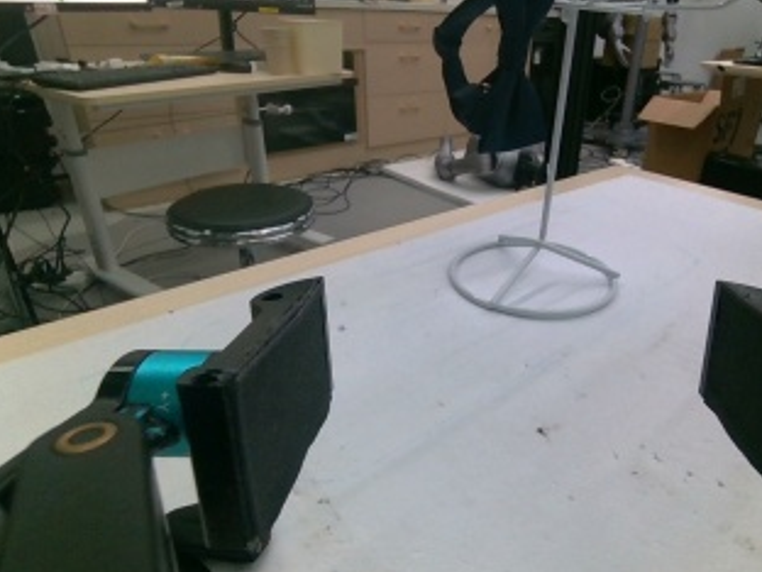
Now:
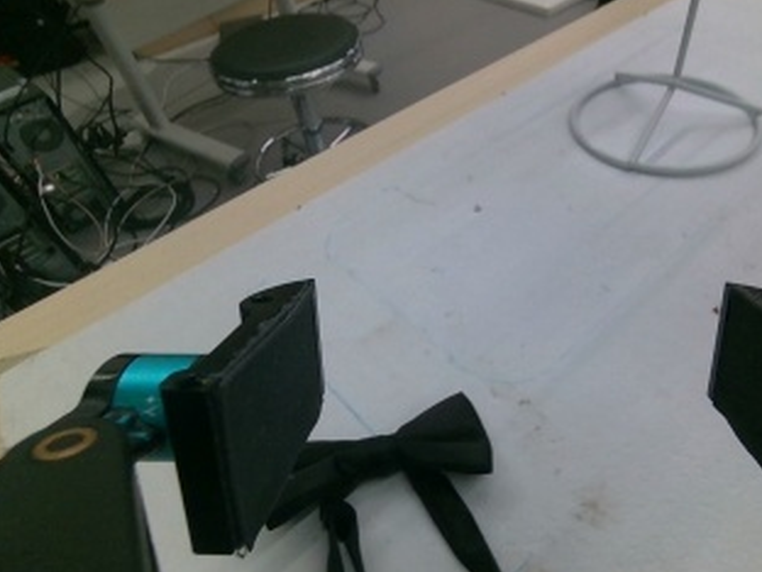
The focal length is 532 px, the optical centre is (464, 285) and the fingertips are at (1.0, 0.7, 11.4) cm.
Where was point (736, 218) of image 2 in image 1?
[577, 355]
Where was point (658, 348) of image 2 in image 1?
[476, 460]
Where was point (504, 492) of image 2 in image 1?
out of view
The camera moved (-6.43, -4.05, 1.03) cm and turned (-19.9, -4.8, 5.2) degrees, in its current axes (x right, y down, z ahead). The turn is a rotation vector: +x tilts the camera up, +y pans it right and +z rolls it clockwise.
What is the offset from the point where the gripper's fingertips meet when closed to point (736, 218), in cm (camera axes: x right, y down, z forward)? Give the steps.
Match in image 1: (577, 355)
Lens distortion: small
With the camera's turn undone = (577, 355) rotated by (19.9, 4.8, -5.2) degrees = (625, 154)
Shift in x = 625 - 736 = -111 px
Pixels from centre = 625 - 464 = 161 px
Depth = (focal length · move right - pixels from centre · move ahead) / shift = (532 · (-6.43) - 161 · 1.03) / (-111) = (-3420.76 - 165.83) / (-111) = -3586.59 / (-111) = 32.3 cm
Right of the camera = (x - centre x) · depth / focal length = (736 - 464) · 32.3 / 532 = 16.5 cm
Down from the camera = (y - centre y) · depth / focal length = (218 - 285) · 32.3 / 532 = -4.1 cm
Offset = (right, down, depth) - fingertips = (16.5, -4.1, 32.3) - (1.0, 0.7, 11.4) = (15.5, -4.8, 20.9) cm
Is that point where the fingertips would close? no
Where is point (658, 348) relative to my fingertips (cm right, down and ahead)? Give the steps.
Match in image 1: (476, 460)
Lens distortion: small
With the camera's turn undone = (476, 460) rotated by (19.9, 4.8, -5.2) degrees = (526, 266)
Shift in x = 526 - 658 = -132 px
Pixels from centre = 526 - 464 = 62 px
Depth = (focal length · move right - pixels from centre · move ahead) / shift = (532 · (-6.43) - 62 · 1.03) / (-132) = (-3420.76 - 63.86) / (-132) = -3484.62 / (-132) = 26.4 cm
Right of the camera = (x - centre x) · depth / focal length = (658 - 464) · 26.4 / 532 = 9.6 cm
Down from the camera = (y - centre y) · depth / focal length = (348 - 285) · 26.4 / 532 = 3.1 cm
Offset = (right, down, depth) - fingertips = (9.6, 3.1, 26.4) - (1.0, 0.7, 11.4) = (8.6, 2.4, 15.0) cm
Is that point where the fingertips would close? no
